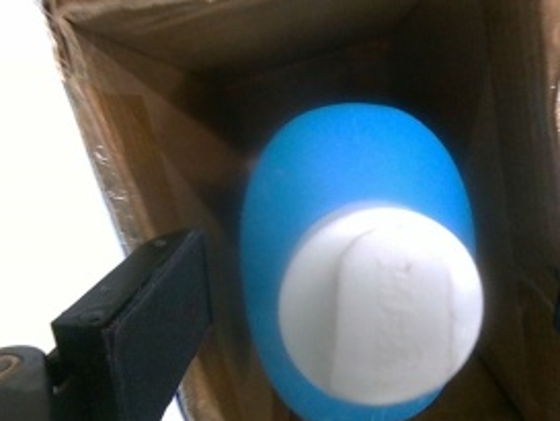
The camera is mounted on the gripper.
pixel 534,290 depth estimate:
5 in
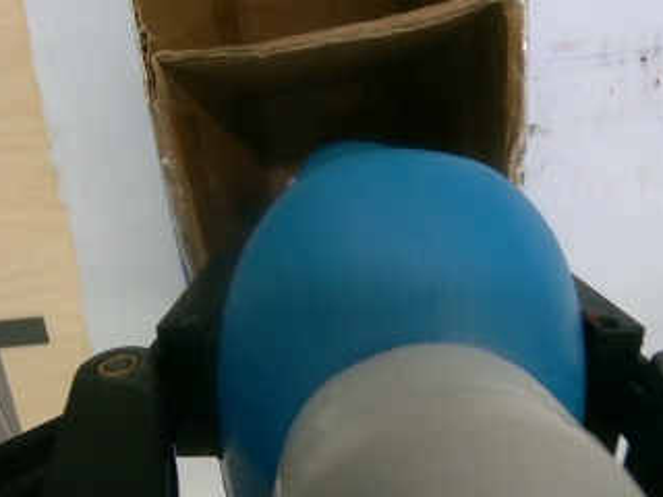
pixel 402,90 depth estimate:
11 in
